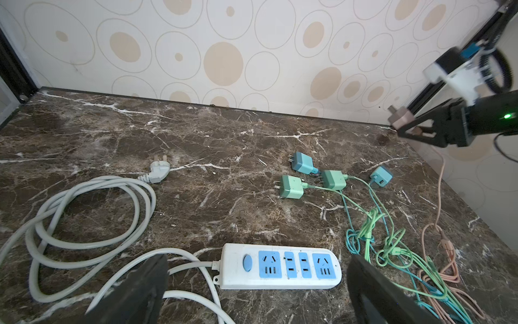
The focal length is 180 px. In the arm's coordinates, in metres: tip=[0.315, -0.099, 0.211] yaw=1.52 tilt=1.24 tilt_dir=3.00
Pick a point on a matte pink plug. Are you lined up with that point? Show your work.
Matte pink plug: pixel (399, 116)
Where the gripper would land if it went straight down: (214, 315)
Offset right in the picture ≈ 0.318 m
Offset up in the picture ≈ 0.293 m
Picture right, in the arm's axes = (cos(yaw), sin(yaw)) = (cos(1.52), sin(1.52)) = (0.051, 0.999)
Picture up, in the arm's axes = (-sin(yaw), cos(yaw)) = (-0.999, 0.051)
Move = offset right × picture right + offset up × picture up = 0.318 × (0.051, 0.999) + 0.293 × (-0.999, 0.051) = (-0.276, 0.333) m
New position = tip + move = (0.315, -0.099) + (-0.276, 0.333) = (0.039, 0.234) m
Length of the move = √((-0.276)² + 0.333²) = 0.433 m
Lined up (within 0.02 m)? 0.433 ≥ 0.02, so no
